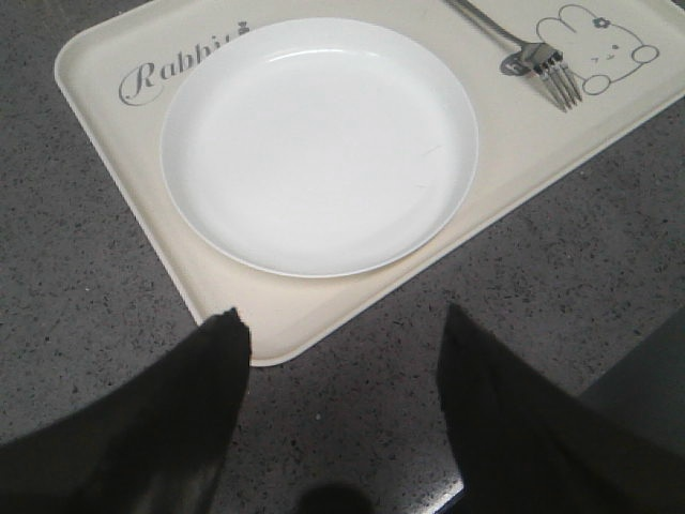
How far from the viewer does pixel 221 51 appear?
33.5cm

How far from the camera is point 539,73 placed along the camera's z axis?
34.3 centimetres

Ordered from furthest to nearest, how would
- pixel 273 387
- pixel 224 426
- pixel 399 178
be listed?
pixel 399 178 → pixel 273 387 → pixel 224 426

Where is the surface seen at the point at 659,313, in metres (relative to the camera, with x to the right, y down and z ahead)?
(0.163, 0.041, 0.272)

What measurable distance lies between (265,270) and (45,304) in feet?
0.391

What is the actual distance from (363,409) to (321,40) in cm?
23.9

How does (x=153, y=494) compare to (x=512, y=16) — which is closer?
(x=153, y=494)

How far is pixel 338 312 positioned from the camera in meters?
0.276

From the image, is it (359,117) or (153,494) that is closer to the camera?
(153,494)

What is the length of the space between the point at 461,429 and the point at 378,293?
173 mm

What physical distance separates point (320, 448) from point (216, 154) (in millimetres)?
179

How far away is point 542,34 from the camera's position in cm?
36.3

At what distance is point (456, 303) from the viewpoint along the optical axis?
0.909 feet

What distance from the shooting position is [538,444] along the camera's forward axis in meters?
0.075

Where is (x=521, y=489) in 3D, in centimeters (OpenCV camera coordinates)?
(2.7, 3.9, 8.1)

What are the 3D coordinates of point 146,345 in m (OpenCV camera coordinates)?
(-0.101, 0.057, 0.270)

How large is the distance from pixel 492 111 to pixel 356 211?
4.42 inches

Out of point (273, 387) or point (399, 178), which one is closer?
point (273, 387)

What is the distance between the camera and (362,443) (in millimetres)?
246

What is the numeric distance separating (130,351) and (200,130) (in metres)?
0.138

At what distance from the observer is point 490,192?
0.307m

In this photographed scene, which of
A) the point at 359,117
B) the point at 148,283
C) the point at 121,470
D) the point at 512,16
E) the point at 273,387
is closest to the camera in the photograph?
the point at 121,470

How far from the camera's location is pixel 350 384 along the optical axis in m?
0.259
